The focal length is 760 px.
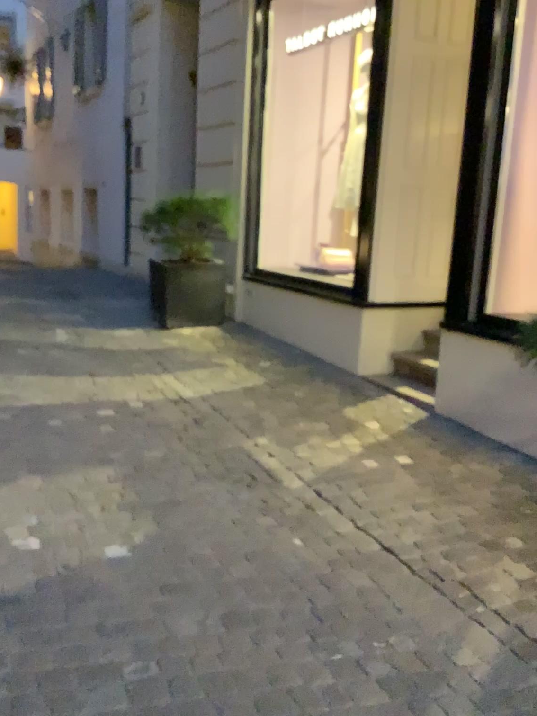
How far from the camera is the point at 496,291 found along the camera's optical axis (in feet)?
15.8

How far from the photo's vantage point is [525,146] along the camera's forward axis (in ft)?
15.2

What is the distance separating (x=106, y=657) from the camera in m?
2.15

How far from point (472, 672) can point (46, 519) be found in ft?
5.34

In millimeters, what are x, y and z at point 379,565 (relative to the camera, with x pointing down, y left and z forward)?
(804, -430, 2977)

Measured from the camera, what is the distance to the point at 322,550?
9.96ft

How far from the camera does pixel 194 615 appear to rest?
8.02 feet

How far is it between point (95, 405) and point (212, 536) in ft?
5.75

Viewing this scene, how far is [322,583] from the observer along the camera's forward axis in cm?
278

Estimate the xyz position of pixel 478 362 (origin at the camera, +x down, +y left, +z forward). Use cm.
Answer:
(3, -123, 450)

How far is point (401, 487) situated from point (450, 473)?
0.34 m

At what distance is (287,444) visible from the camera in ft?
13.9

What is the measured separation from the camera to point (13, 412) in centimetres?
418

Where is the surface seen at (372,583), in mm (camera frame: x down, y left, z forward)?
(832, -384, 2835)

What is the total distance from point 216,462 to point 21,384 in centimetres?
165

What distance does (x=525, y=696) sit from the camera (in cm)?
231
